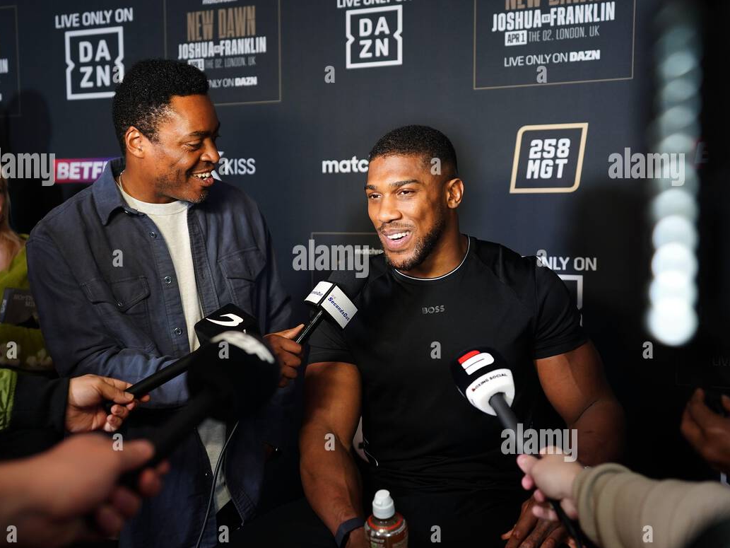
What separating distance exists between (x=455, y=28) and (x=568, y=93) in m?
0.39

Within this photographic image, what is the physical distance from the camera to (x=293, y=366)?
1380 mm

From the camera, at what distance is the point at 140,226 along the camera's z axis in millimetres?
1475

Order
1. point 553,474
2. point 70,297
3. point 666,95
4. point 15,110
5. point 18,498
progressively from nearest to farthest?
point 18,498
point 553,474
point 70,297
point 666,95
point 15,110

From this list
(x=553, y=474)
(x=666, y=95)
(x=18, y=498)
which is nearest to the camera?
(x=18, y=498)

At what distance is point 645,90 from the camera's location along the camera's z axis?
76.0 inches

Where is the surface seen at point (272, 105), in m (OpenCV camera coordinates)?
(-0.32, -0.57, 2.26)

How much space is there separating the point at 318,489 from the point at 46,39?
1987 millimetres

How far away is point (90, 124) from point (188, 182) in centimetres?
116

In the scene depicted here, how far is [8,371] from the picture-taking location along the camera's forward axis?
3.96 feet

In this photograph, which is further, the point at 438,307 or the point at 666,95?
the point at 666,95

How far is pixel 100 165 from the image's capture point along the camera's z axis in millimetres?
2421

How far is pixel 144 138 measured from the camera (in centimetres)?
149

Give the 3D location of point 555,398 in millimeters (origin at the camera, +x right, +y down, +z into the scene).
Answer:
(440, 289, 1557)

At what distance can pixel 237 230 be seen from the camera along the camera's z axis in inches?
62.7

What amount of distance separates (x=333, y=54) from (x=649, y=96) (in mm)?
963

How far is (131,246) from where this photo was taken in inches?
57.5

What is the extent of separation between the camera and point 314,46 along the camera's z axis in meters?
2.19

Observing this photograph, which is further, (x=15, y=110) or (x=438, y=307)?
(x=15, y=110)

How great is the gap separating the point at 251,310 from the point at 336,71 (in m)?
0.97

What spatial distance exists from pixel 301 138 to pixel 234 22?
17.8 inches

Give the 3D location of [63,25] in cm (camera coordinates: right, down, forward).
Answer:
(-111, -91, 241)

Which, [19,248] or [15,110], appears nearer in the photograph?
[19,248]
